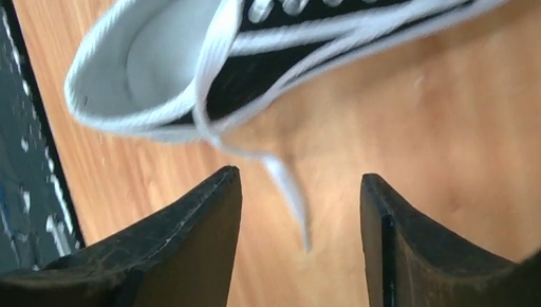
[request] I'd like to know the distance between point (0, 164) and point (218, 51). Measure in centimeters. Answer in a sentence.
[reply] distance from point (0, 164) to point (218, 51) is roughly 27 centimetres
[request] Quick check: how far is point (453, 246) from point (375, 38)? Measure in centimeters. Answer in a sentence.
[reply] Point (453, 246) and point (375, 38) are 11 centimetres apart.
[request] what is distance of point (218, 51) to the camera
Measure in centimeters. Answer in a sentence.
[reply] In camera coordinates, point (218, 51) has a depth of 17 centimetres.
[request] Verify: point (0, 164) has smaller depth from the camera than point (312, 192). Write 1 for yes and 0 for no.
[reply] 0
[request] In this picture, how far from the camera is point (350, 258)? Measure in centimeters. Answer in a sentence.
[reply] Relative to the camera, point (350, 258) sits at a depth of 26 centimetres.
